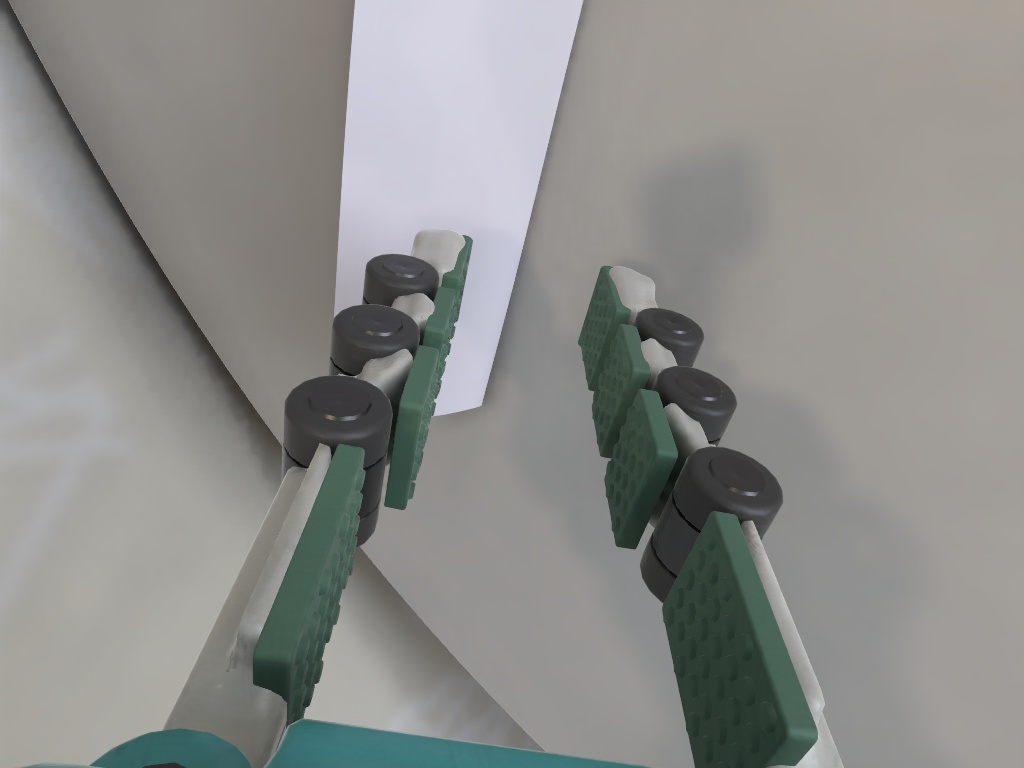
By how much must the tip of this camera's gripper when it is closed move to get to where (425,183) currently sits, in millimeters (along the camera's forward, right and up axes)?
(36, -28, 43)

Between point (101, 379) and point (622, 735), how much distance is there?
26.5 cm

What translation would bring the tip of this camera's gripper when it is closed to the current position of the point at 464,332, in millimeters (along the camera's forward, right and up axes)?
(64, -19, 4)

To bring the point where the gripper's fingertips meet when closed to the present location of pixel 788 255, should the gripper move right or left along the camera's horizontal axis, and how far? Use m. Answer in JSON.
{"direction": "right", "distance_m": 0.070}

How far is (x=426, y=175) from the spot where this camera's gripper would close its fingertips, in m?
0.06

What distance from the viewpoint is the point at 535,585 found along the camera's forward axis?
0.883ft

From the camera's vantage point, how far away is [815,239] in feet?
0.56

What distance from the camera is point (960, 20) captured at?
0.462ft

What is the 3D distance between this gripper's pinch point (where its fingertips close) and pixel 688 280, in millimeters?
64

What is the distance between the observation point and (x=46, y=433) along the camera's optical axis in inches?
9.88

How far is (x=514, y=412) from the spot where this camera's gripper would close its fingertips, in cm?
9.0

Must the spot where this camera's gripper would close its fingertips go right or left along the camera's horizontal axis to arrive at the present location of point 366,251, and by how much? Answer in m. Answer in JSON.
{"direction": "left", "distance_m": 0.045}

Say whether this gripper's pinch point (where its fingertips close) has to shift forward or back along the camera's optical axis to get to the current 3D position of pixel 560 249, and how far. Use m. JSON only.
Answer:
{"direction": "forward", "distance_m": 0.053}

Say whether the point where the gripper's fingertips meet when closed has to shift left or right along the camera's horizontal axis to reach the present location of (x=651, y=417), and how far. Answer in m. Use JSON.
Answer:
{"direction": "right", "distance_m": 0.019}

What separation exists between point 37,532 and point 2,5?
20.7 cm

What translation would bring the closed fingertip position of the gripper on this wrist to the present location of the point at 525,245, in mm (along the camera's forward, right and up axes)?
(57, 1, 31)

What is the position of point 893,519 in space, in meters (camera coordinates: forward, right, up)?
(0.194, 0.112, -0.040)

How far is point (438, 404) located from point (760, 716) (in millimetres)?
165

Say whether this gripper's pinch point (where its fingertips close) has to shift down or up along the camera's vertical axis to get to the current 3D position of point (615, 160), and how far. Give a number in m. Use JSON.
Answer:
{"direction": "up", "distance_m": 0.049}

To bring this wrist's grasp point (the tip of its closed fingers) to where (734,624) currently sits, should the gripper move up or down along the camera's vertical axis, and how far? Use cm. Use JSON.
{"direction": "down", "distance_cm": 4.2}
